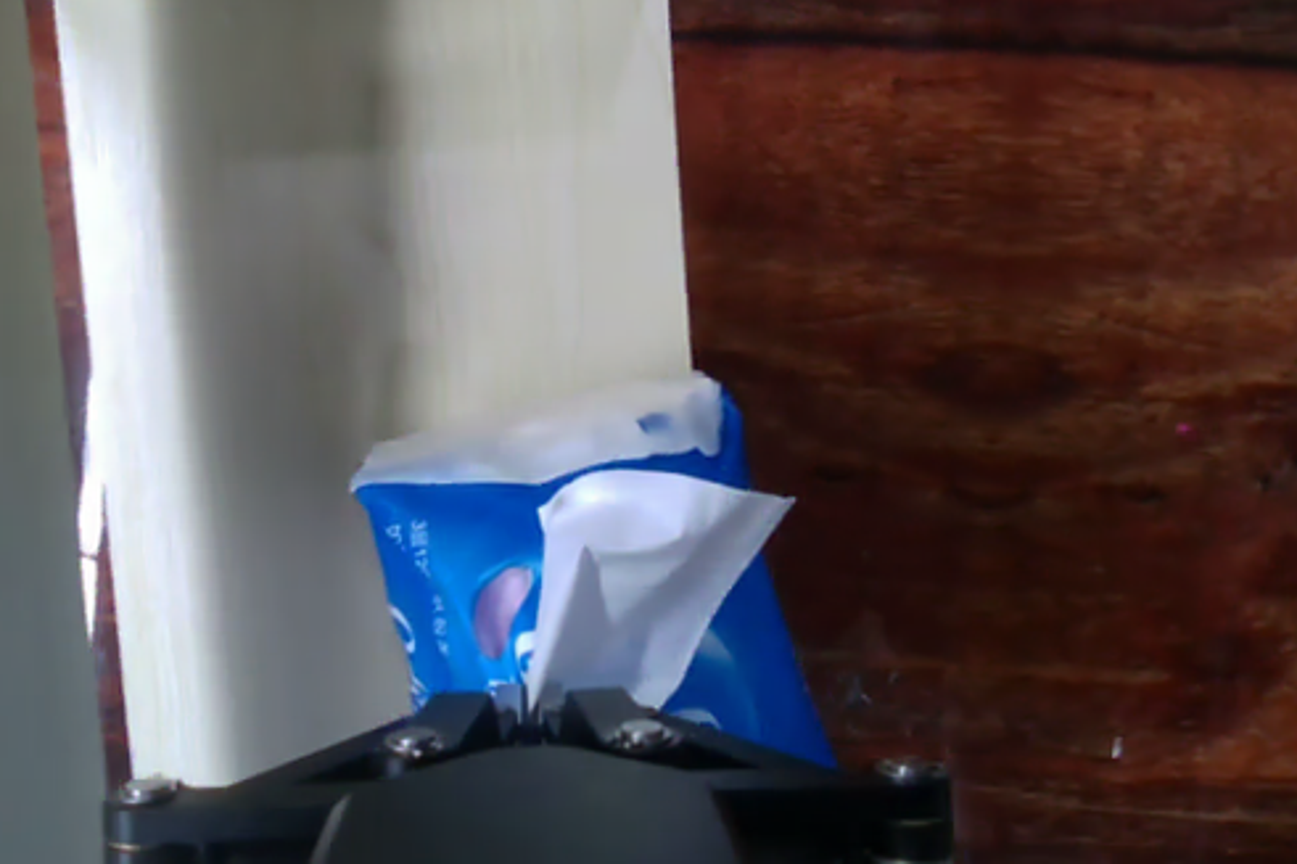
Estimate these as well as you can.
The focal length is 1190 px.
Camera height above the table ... 588 mm
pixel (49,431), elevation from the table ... 312 mm
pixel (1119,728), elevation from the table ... 0 mm
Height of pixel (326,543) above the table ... 260 mm
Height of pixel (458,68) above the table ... 261 mm
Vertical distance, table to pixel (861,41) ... 0 mm
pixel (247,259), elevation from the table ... 261 mm
